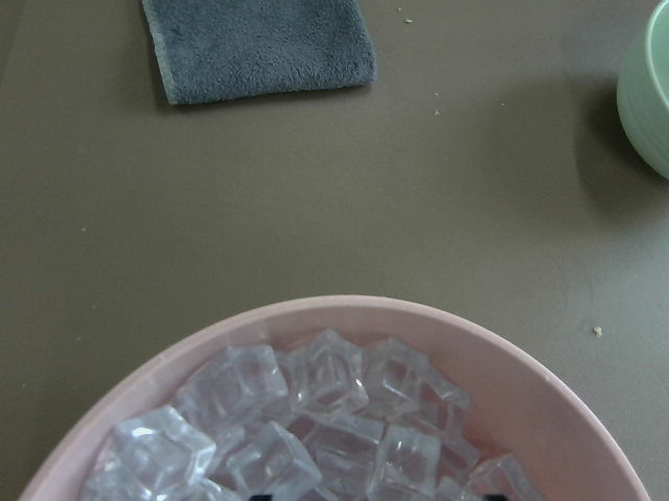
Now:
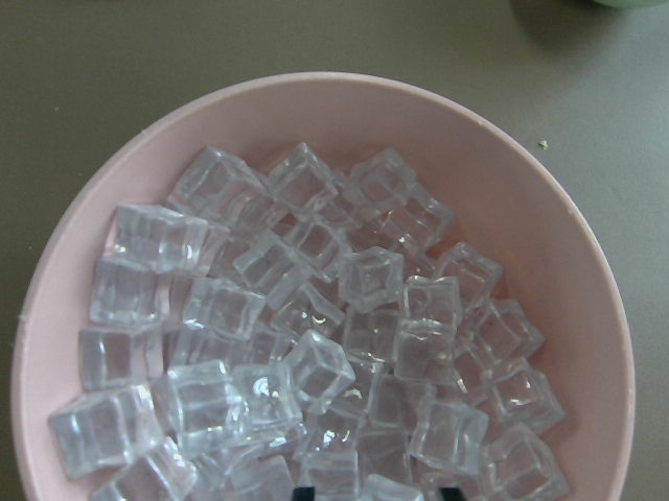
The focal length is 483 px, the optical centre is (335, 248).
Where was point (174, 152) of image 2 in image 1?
[192, 364]
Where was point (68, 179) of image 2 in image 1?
[82, 309]
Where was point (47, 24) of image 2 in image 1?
[94, 136]
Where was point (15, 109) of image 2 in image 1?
[42, 224]
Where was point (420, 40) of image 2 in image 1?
[477, 197]
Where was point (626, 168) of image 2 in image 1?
out of view
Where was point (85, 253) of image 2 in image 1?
[69, 479]
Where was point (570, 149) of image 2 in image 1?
[626, 340]
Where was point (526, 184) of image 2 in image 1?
[588, 450]
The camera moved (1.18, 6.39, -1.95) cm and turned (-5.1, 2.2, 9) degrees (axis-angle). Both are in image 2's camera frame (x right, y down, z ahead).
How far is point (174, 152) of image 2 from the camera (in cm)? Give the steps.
Match in image 1: (192, 364)
Lens distortion: small
With the camera's turn undone = (192, 364) rotated by (5.1, -2.2, -9) degrees = (191, 343)
Disparity in y = 343 - 152 = 191 px
Pixels from centre = 343 - 248 = 95 px
Depth = (focal length * move down - pixels from centre * move ahead) / disparity = (483 * 6.39 - 95 * (-1.95)) / 191 = (3086.37 - (-185.25)) / 191 = 3271.62 / 191 = 17.1 cm
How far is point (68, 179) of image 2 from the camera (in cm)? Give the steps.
Match in image 1: (82, 309)
Lens distortion: small
With the camera's turn undone = (82, 309) rotated by (5.1, -2.2, -9) degrees = (70, 307)
Disparity in y = 307 - 179 = 128 px
Pixels from centre = 307 - 248 = 59 px
Depth = (focal length * move down - pixels from centre * move ahead) / disparity = (483 * 6.39 - 59 * (-1.95)) / 128 = (3086.37 - (-115.05)) / 128 = 3201.42 / 128 = 25.0 cm
